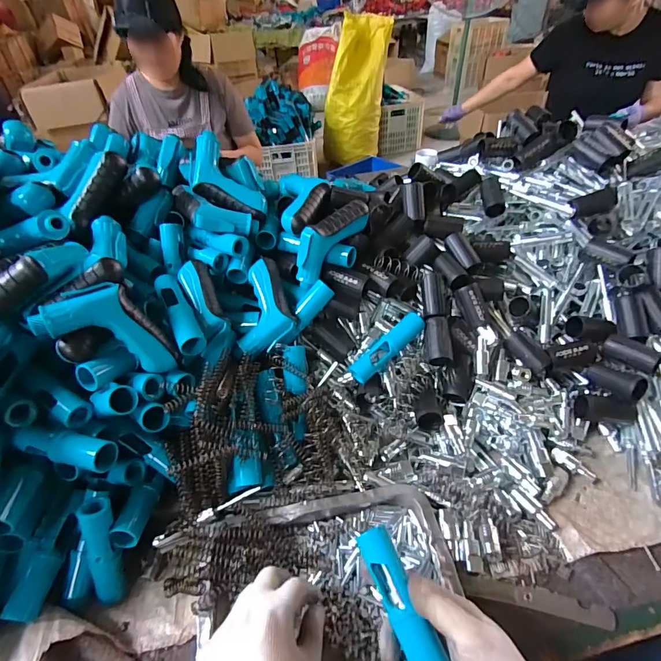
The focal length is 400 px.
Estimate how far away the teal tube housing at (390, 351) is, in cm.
54.9
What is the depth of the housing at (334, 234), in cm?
54.4
